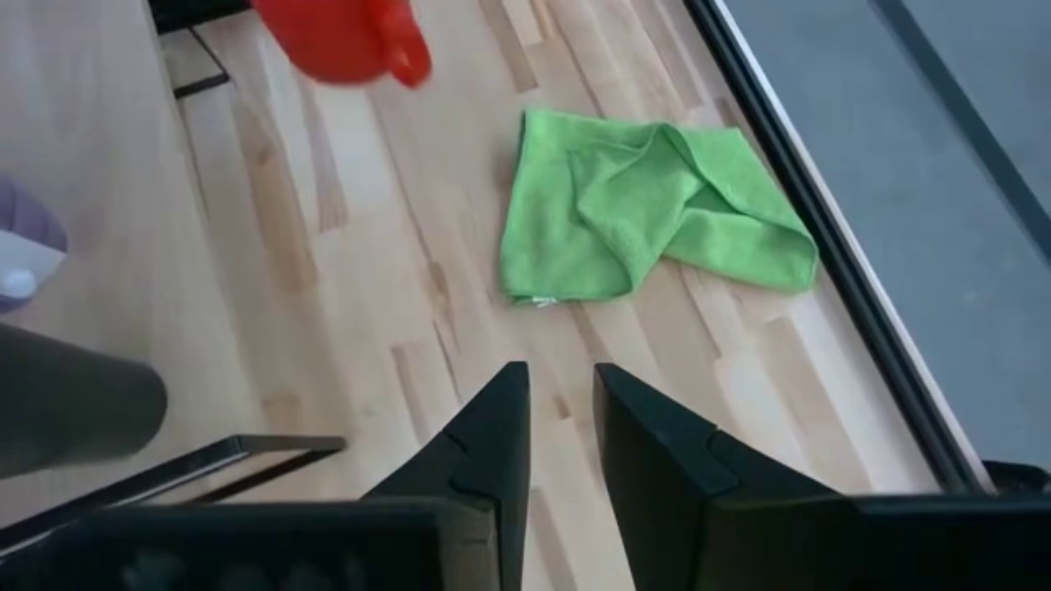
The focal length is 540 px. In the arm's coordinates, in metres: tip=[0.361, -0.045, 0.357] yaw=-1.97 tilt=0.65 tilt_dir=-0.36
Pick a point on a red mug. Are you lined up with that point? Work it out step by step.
Red mug: at (348, 40)
Spot straight below the gripper: (550, 437)
Gap right in the picture ≈ -0.108 m
Gap up in the picture ≈ 0.197 m
Picture right, in the arm's axes = (cos(yaw), sin(yaw)) = (cos(-1.97), sin(-1.97)) = (-0.389, -0.921)
Picture up, in the arm's axes = (-sin(yaw), cos(yaw)) = (0.921, -0.389)
Move = gap right * picture right + gap up * picture up = -0.108 * (-0.389, -0.921) + 0.197 * (0.921, -0.389) = (0.223, 0.023) m
Target = tip + move = (0.361, -0.045) + (0.223, 0.023) = (0.584, -0.022) m
Distance to move = sqrt(0.223^2 + 0.023^2) = 0.224 m
Lined up (within 0.02 m)? 0.224 >= 0.02, so no
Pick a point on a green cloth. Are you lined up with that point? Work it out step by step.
Green cloth: at (633, 191)
Spot straight below the gripper: (550, 437)
Gap right in the picture ≈ 0.080 m
Gap up in the picture ≈ 0.222 m
Picture right, in the arm's axes = (cos(yaw), sin(yaw)) = (cos(-1.97), sin(-1.97)) = (-0.389, -0.921)
Picture up, in the arm's axes = (-sin(yaw), cos(yaw)) = (0.921, -0.389)
Move = gap right * picture right + gap up * picture up = 0.080 * (-0.389, -0.921) + 0.222 * (0.921, -0.389) = (0.173, -0.160) m
Target = tip + move = (0.361, -0.045) + (0.173, -0.160) = (0.534, -0.205) m
Distance to move = sqrt(0.173^2 + (-0.160)^2) = 0.236 m
Lined up (within 0.02 m)? 0.236 >= 0.02, so no
